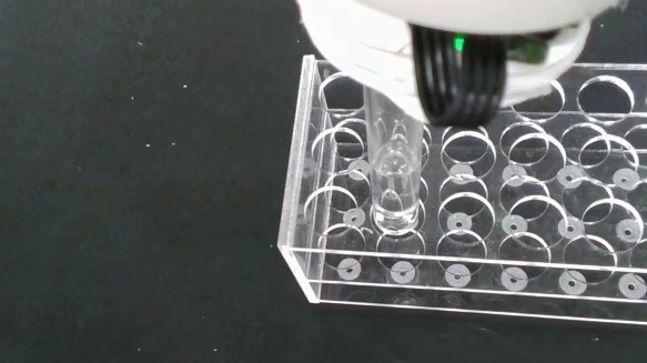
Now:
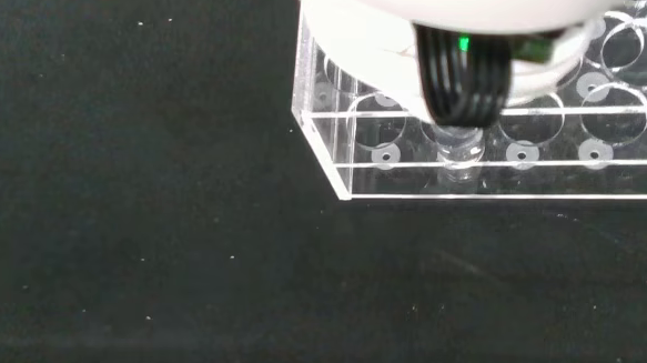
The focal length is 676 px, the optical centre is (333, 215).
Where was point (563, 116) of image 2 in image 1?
[488, 247]
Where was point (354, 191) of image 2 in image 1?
[322, 297]
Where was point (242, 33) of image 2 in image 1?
[233, 159]
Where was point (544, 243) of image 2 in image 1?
[470, 351]
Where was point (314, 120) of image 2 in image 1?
[293, 251]
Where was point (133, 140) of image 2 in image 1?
[136, 245]
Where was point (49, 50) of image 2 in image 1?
[67, 162]
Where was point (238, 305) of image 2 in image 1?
out of view
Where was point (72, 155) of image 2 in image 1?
[83, 255]
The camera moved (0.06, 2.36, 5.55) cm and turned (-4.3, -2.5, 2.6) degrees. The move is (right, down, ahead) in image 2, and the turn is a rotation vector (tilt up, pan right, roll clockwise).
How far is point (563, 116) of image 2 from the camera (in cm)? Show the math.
Match in image 1: (488, 247)
Lens distortion: small
Without the rotation = (488, 247) rotated by (4.3, 2.5, -2.6) degrees = (519, 189)
Shift in y = 189 - 116 = 73 px
Pixels from centre = 189 - 215 = -26 px
Depth = (focal length * move down - pixels from centre * move ahead) / shift = (676 * 2.36 - (-26) * 5.55) / 73 = (1595.36 - (-144.3)) / 73 = 1739.66 / 73 = 23.8 cm
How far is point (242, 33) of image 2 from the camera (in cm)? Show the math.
Match in image 1: (233, 159)
Lens distortion: small
Without the rotation = (233, 159) rotated by (4.3, 2.5, -2.6) degrees = (259, 112)
Shift in y = 112 - 33 = 79 px
Pixels from centre = 112 - 215 = -103 px
Depth = (focal length * move down - pixels from centre * move ahead) / shift = (676 * 2.36 - (-103) * 5.55) / 79 = (1595.36 - (-571.65)) / 79 = 2167.01 / 79 = 27.4 cm
